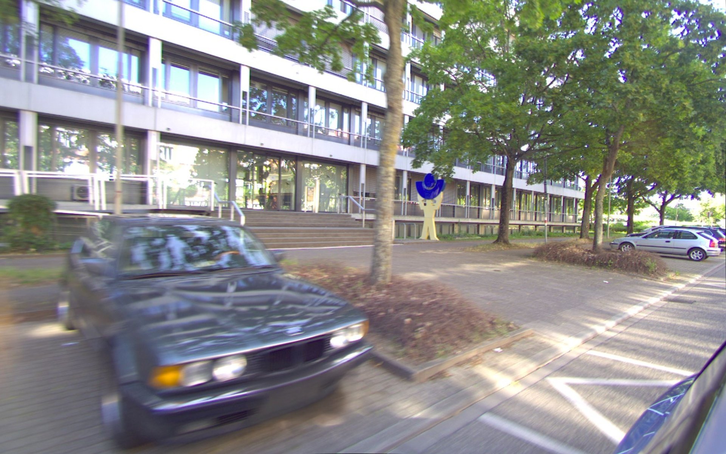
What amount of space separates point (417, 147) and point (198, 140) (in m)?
10.1

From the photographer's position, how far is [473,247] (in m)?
16.1

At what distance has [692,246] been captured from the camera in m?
16.8

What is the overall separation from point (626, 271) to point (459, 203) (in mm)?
18044

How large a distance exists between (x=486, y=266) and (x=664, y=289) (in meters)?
3.97

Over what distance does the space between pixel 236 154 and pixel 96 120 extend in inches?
234

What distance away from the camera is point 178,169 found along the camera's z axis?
56.4ft

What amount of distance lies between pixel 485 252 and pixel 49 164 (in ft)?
54.3

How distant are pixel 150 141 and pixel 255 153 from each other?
19.1ft

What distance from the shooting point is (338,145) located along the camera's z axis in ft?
68.6

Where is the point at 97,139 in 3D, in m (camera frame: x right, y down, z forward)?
(-10.29, -3.17, 14.80)

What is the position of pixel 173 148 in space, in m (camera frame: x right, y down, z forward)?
(-8.38, -3.22, 17.05)

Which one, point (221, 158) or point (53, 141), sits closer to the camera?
point (53, 141)

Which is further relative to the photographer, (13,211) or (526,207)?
(526,207)

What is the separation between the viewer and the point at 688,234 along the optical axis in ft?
55.6

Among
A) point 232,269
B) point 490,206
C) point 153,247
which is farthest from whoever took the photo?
point 490,206

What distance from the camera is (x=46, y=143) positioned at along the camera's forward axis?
1382 centimetres

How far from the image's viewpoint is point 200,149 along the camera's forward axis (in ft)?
58.3

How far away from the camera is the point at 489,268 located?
1028cm

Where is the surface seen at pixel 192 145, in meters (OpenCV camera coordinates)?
(-7.75, -3.47, 17.59)

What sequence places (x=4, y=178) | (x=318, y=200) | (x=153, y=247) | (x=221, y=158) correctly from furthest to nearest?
1. (x=318, y=200)
2. (x=221, y=158)
3. (x=4, y=178)
4. (x=153, y=247)

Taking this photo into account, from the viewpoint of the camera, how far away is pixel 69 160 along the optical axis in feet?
46.8

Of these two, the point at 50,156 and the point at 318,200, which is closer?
the point at 50,156
